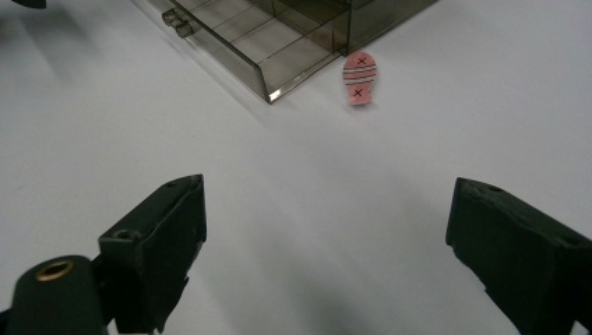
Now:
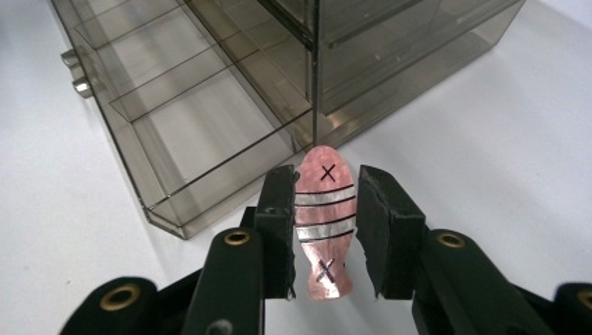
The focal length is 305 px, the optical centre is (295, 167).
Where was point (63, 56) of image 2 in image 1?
[163, 15]
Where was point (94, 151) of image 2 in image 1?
[191, 70]
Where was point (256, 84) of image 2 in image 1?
[297, 24]
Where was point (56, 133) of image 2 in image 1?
[160, 65]
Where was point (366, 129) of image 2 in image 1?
[376, 40]
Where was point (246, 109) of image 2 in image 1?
[293, 37]
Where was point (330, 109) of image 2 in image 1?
[358, 5]
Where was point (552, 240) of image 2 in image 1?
[503, 78]
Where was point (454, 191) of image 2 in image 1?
[439, 63]
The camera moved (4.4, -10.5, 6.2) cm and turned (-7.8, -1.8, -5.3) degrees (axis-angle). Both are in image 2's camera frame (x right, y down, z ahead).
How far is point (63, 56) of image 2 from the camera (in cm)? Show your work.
Match in image 1: (163, 15)
Lens distortion: small
Without the rotation = (163, 15) rotated by (7.8, 1.8, 5.3) degrees = (181, -51)
Parallax in x = 181 - 63 = 118 px
Pixels from centre = 181 - 295 = -114 px
Depth = (focal length * move right - pixels from centre * move ahead) / parallax = (305 * 4.4 - (-114) * 6.2) / 118 = (1342 - (-706.8)) / 118 = 2048.8 / 118 = 17.4 cm
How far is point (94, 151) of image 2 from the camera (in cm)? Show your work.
Match in image 1: (191, 70)
Lens distortion: small
Without the rotation = (191, 70) rotated by (7.8, 1.8, 5.3) degrees = (208, 14)
Parallax in y = 14 - 151 = -137 px
Pixels from centre = 14 - 167 = -153 px
Depth = (focal length * move down - pixels from centre * move ahead) / parallax = (305 * (-10.5) - (-153) * 6.2) / (-137) = (-3202.5 - (-948.6)) / (-137) = -2253.9 / (-137) = 16.5 cm
